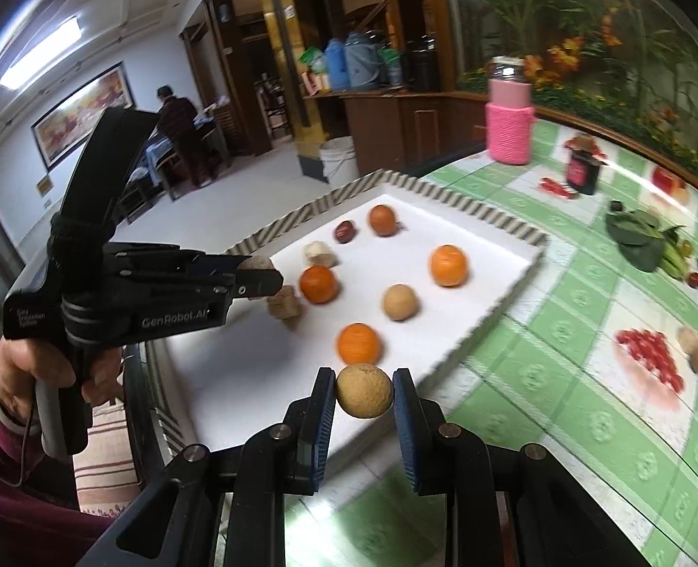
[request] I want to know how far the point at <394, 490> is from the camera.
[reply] 133 mm
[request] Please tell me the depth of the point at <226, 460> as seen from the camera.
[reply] 66 mm
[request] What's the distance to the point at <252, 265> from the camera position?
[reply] 203 mm
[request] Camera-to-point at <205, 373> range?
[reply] 213 mm
